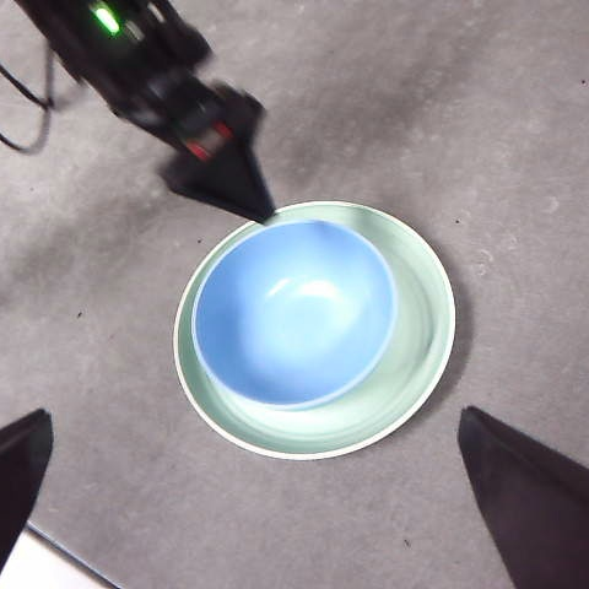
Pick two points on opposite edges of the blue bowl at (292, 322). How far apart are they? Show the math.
Physical size ≈ 13.3 cm
Edges: (257, 400), (333, 223)
Size in pixels = √((333 − 257)² + (400 − 223)²) = 193 px
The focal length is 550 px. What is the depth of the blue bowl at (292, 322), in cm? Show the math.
Distance from the camera = focal length × physical size / size in pixels = 550 × 13.3 / 193 = 37.9 cm
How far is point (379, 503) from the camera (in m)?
0.341
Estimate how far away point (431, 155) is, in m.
0.456
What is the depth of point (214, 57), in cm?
59.8
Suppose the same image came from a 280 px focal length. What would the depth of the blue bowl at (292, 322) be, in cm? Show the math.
Distance from the camera = focal length × physical size / size in pixels = 280 × 13.3 / 193 = 19.3 cm
